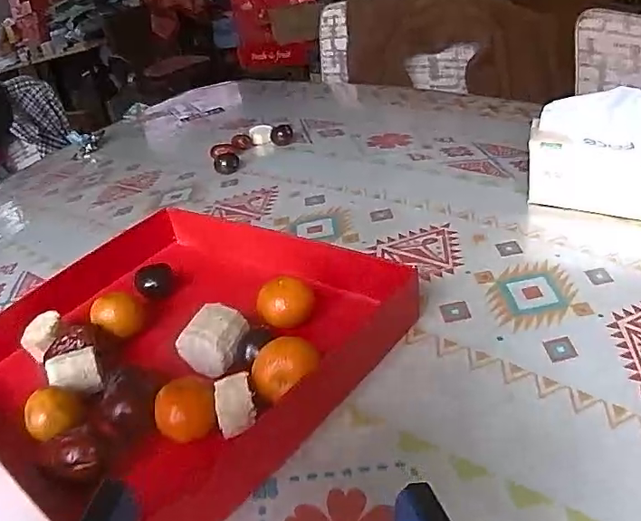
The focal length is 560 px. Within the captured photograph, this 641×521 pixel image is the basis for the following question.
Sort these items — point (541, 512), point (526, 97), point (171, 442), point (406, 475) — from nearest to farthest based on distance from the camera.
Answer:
point (541, 512) → point (406, 475) → point (171, 442) → point (526, 97)

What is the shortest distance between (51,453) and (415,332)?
0.711 feet

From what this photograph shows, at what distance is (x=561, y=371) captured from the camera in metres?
0.284

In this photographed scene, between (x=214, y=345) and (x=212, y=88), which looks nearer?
(x=214, y=345)

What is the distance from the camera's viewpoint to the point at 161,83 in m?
3.303

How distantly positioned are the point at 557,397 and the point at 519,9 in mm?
829

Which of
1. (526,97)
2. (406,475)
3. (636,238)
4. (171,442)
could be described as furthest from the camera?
(526,97)

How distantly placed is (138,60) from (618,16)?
10.798 ft

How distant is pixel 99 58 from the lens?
11.571 feet

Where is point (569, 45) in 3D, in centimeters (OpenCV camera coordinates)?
(44.2, -39.0, 86.3)

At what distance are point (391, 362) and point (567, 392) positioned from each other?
101 millimetres

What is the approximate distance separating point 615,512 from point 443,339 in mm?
145

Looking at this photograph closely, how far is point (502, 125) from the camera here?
64.1cm

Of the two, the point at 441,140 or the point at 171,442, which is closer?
the point at 171,442

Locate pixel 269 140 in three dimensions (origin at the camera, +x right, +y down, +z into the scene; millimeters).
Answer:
(-60, -147, 667)

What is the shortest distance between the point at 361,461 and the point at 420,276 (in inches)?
6.33

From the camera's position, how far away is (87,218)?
56.4 cm

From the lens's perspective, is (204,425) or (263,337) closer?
(204,425)

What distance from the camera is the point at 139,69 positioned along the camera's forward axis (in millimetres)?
3436

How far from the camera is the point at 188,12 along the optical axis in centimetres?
344.7

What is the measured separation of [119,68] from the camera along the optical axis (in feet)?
11.437

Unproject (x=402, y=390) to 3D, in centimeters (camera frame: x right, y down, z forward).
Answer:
(4.4, 6.9, 28.9)

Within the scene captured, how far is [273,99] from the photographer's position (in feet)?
2.855
